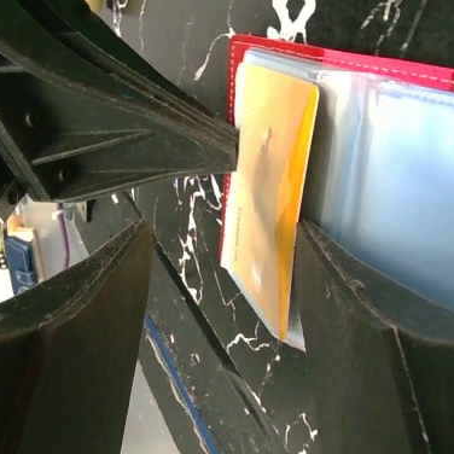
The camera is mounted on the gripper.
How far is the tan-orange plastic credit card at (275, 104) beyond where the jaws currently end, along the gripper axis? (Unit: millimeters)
35
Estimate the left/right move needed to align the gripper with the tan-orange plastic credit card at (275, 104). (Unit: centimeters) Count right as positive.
1.8
